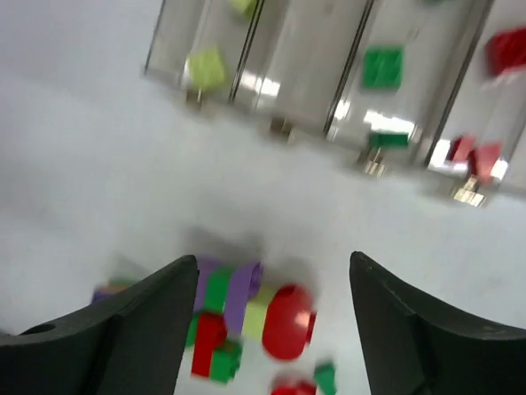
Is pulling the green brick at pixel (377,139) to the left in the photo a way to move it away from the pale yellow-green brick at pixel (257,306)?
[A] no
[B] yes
A
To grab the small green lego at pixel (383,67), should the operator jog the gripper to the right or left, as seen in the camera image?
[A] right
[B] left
A
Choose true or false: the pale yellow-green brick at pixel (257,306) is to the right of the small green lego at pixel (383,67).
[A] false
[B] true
A
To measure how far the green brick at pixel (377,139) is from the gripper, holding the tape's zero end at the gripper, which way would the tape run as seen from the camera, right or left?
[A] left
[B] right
B
